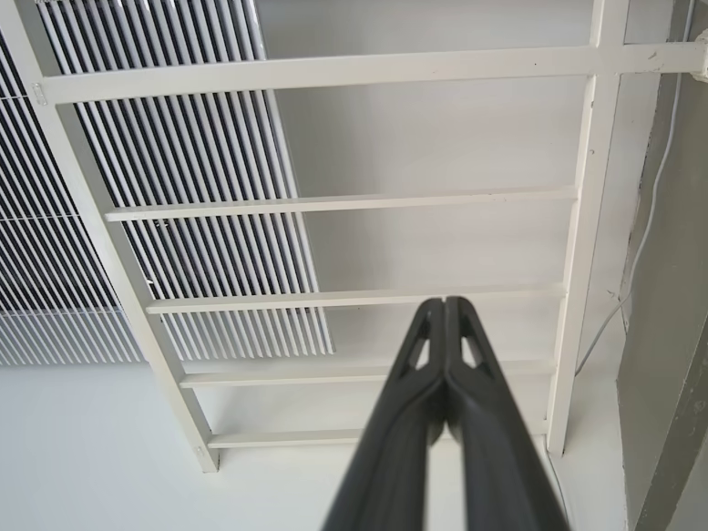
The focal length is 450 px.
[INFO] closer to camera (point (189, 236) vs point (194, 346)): point (189, 236)
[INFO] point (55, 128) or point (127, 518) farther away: point (127, 518)
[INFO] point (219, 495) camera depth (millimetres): 1146
